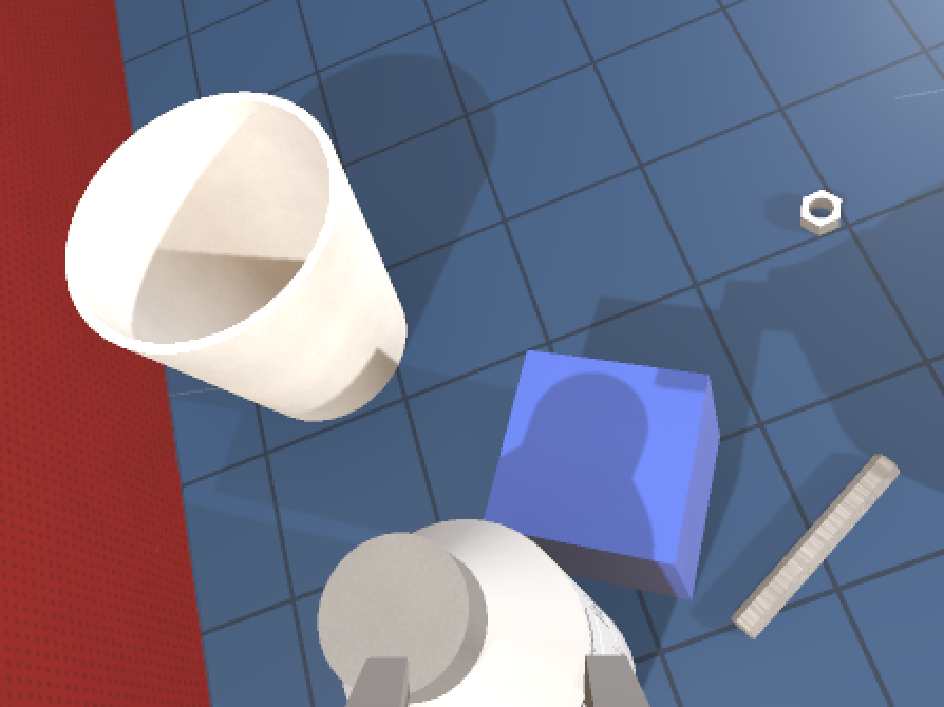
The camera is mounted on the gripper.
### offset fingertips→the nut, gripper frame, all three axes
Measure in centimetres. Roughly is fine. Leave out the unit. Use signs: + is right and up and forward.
[11, 0, 23]

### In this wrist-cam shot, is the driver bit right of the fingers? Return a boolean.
true

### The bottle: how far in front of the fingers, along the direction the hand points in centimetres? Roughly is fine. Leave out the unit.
4

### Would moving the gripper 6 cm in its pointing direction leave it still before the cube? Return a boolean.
true

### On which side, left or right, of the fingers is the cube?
right

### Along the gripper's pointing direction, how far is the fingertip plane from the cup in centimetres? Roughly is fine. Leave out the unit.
24

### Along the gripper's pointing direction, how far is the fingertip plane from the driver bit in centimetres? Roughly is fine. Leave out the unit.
14

